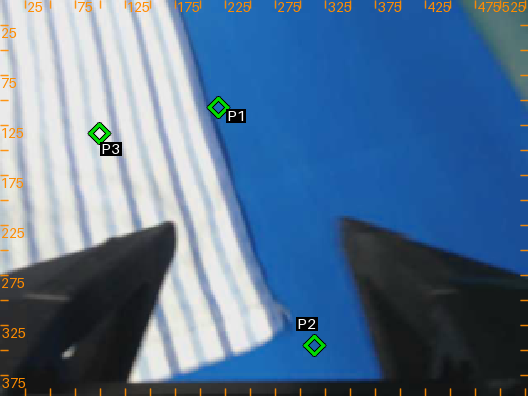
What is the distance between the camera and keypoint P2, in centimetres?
27.5 cm

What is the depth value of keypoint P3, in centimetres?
32.6 cm

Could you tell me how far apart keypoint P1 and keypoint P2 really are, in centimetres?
16.0 cm

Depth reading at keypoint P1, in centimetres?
34.2 cm

